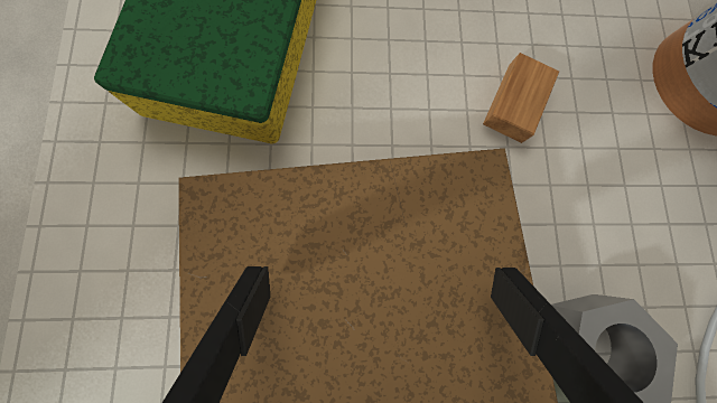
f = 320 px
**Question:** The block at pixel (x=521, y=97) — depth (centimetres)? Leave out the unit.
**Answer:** 14.8

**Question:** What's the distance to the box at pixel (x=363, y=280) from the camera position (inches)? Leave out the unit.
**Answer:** 4.5

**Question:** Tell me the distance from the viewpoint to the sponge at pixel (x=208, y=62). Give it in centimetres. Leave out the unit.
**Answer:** 12.2

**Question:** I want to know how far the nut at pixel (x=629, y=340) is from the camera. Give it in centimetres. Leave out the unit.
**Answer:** 13.1

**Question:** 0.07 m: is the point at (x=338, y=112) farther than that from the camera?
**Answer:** yes

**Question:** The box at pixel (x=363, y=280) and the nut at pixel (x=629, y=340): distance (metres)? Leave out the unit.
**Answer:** 0.115

